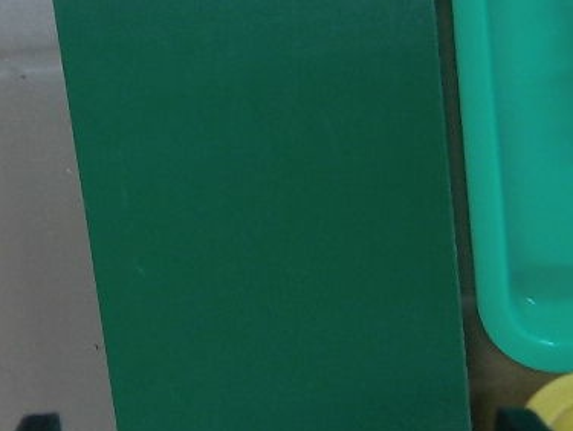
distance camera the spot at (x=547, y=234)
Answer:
The estimated depth of the spot at (x=547, y=234) from the camera is 14 inches.
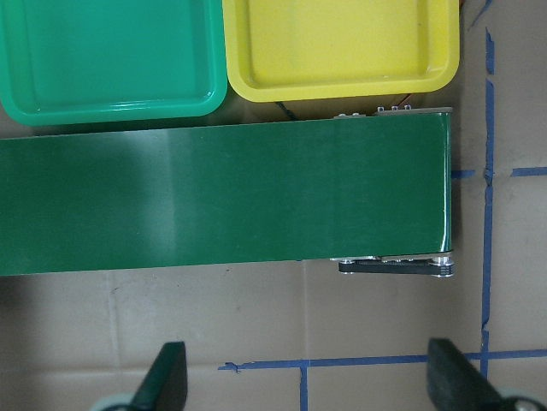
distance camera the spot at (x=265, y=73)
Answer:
The estimated depth of the spot at (x=265, y=73) from the camera is 19 inches.
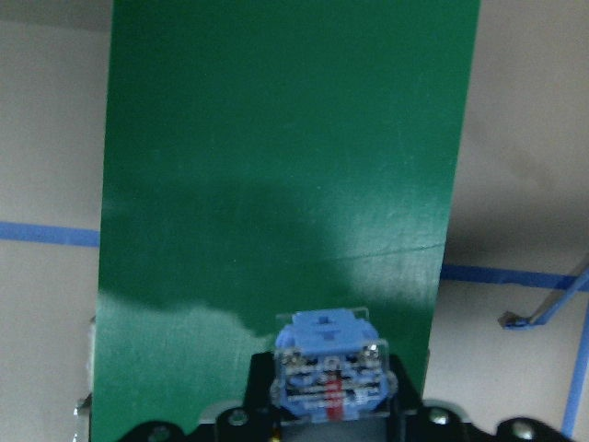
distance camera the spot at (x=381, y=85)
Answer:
The estimated depth of the spot at (x=381, y=85) from the camera is 7 inches.
